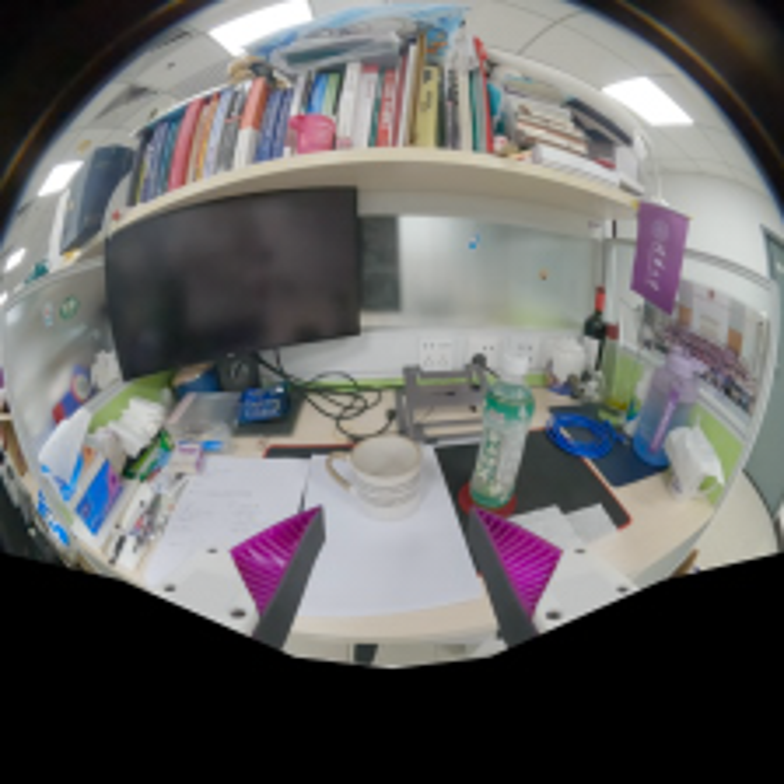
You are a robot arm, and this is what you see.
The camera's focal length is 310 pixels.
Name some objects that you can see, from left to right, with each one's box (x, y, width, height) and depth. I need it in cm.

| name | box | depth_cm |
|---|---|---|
| black computer monitor | [105, 189, 255, 189] | 49.8 |
| white paper sheet | [144, 455, 164, 133] | 40.6 |
| black desk mat | [266, 430, 364, 98] | 44.5 |
| white paper sheet | [298, 448, 182, 168] | 32.4 |
| white ceramic mug | [326, 434, 94, 88] | 34.4 |
| green plastic bottle | [469, 354, 67, 154] | 31.4 |
| blue cable coil | [546, 413, 77, 45] | 51.1 |
| black desk mat | [550, 402, 115, 84] | 43.0 |

